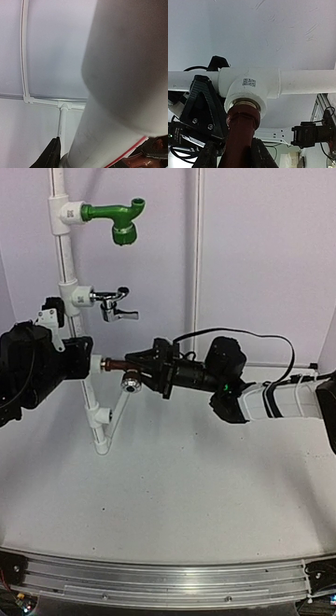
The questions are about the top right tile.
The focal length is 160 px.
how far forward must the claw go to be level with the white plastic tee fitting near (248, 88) Looks like 51 mm.
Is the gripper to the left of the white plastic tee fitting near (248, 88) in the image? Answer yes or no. Yes
